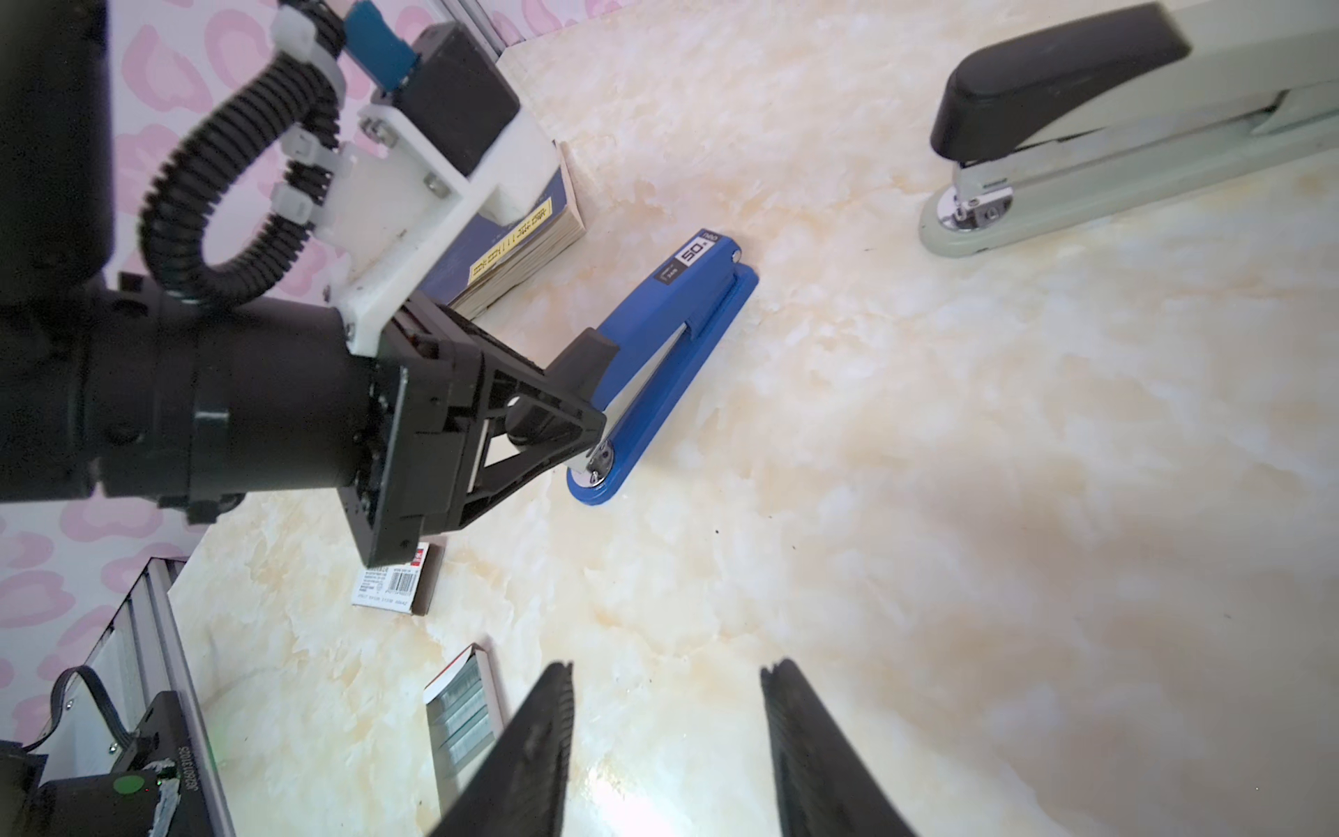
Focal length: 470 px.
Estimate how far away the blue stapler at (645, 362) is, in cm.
23.7
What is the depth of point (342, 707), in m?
0.295
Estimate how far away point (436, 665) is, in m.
0.270
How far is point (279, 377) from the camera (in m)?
0.130
